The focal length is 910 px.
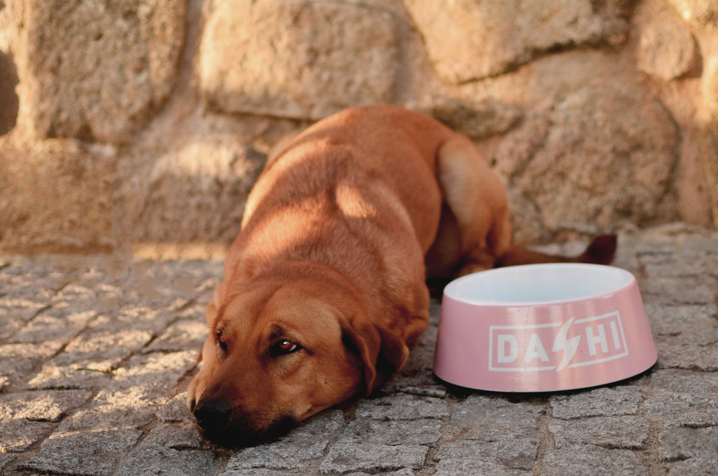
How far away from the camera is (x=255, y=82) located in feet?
16.1

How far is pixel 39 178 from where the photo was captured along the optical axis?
5.10 meters

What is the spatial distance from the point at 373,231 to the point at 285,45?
1735 millimetres

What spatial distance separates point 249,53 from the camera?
16.1 ft

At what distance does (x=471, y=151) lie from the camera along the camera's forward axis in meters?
4.53

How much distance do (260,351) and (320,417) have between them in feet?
1.05

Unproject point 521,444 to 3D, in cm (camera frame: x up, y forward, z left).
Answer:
(-60, 263, -47)

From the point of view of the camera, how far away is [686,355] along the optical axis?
325cm

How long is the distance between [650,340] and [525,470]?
927 mm

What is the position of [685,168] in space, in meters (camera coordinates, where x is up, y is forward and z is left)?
(0.37, 4.77, -1.71)

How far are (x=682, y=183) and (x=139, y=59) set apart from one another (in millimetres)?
2998

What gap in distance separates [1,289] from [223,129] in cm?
144

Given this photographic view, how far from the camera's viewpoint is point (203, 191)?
498 centimetres

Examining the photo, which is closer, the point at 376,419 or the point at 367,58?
the point at 376,419

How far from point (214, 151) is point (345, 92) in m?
0.78

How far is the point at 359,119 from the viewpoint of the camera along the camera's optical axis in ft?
14.0

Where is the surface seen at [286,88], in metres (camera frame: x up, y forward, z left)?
(0.80, 4.90, 0.39)

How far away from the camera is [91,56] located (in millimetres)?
4961

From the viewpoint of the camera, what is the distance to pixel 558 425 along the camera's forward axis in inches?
108

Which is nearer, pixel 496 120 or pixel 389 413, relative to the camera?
pixel 389 413
